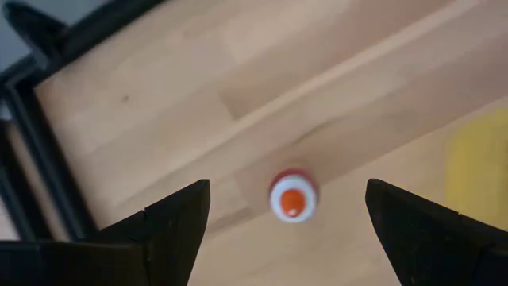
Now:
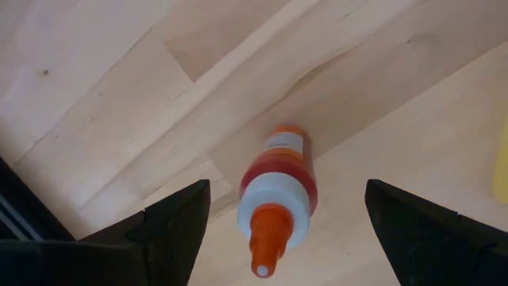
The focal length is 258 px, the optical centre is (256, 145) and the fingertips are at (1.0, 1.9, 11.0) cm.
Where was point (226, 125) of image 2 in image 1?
[251, 156]
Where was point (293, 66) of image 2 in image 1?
[305, 121]
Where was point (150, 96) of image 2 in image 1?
[200, 126]
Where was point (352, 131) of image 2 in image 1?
[339, 174]
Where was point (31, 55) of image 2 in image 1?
[120, 85]
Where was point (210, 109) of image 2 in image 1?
[242, 142]
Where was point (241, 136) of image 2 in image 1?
[261, 166]
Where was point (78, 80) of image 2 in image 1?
[149, 107]
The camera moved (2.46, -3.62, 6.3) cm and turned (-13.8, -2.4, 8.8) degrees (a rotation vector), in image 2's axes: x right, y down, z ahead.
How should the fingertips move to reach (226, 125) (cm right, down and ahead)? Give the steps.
Same point in image 1: (251, 156)
Lens distortion: small
Corrected for the turn = (251, 156) rotated by (13.8, 2.4, -8.8) degrees = (259, 93)
Shift in x = 259 - 226 = 33 px
Pixels from centre = 259 - 256 = 3 px
Depth = (focal length * move right - pixels from centre * move ahead) / shift = (258 * 2.46 - 3 * 6.3) / 33 = (634.68 - 18.9) / 33 = 615.78 / 33 = 18.7 cm
Right of the camera = (x - centre x) * depth / focal length = (226 - 256) * 18.7 / 258 = -2.2 cm
Down from the camera = (y - centre y) * depth / focal length = (125 - 145) * 18.7 / 258 = -1.4 cm
Offset = (right, down, depth) - fingertips = (-2.2, -1.4, 18.7) - (1.0, 1.9, 11.0) = (-3.2, -3.3, 7.7) cm
Between the fingers? no
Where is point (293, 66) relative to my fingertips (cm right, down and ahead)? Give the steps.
Same point in image 1: (305, 121)
Lens distortion: small
Corrected for the turn = (305, 121) rotated by (13.8, 2.4, -8.8) degrees = (310, 47)
Shift in y = 47 - 66 = -19 px
Pixels from centre = 47 - 145 = -98 px
Depth = (focal length * move down - pixels from centre * move ahead) / shift = (258 * (-3.62) - (-98) * 6.3) / (-19) = (-933.96 - (-617.4)) / (-19) = -316.56 / (-19) = 16.7 cm
Right of the camera = (x - centre x) * depth / focal length = (293 - 256) * 16.7 / 258 = 2.4 cm
Down from the camera = (y - centre y) * depth / focal length = (66 - 145) * 16.7 / 258 = -5.1 cm
Offset = (right, down, depth) - fingertips = (2.4, -5.1, 16.7) - (1.0, 1.9, 11.0) = (1.4, -7.0, 5.7) cm
Between the fingers? no
